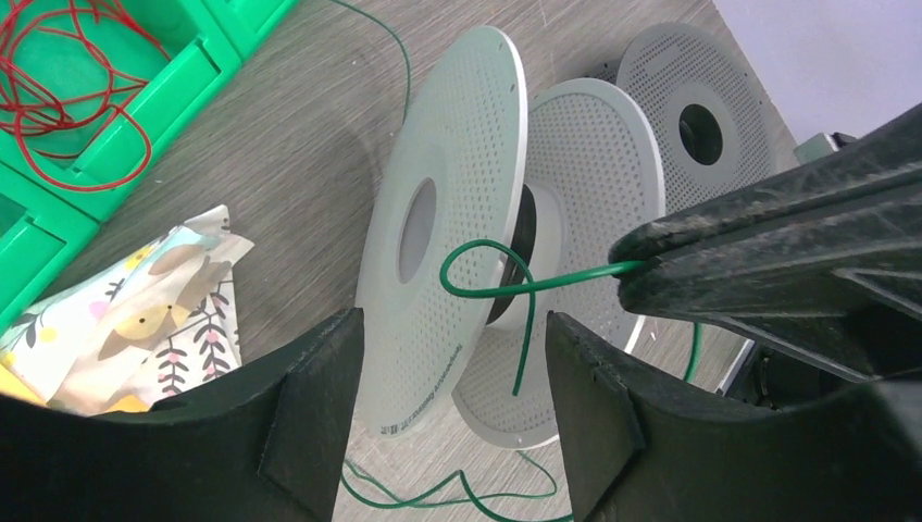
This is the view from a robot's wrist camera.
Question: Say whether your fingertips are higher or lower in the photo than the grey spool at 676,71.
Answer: lower

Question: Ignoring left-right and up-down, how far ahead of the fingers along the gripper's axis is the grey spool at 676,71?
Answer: 29.5 cm

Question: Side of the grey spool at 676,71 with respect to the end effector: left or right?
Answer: right

